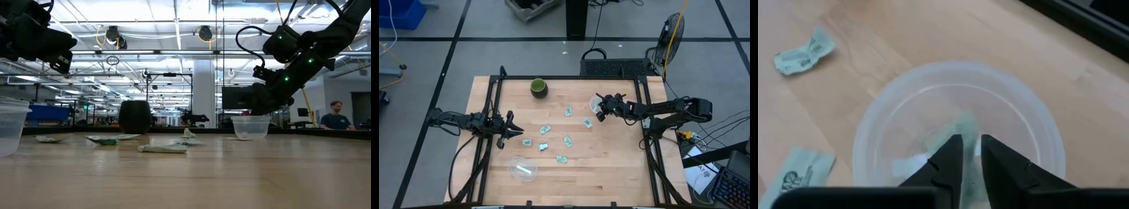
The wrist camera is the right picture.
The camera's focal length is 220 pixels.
From the current fingertip position, the packets seen at [793, 178] is reached by moving 12.0 centimetres left, 4.4 centimetres down and 2.6 centimetres forward.
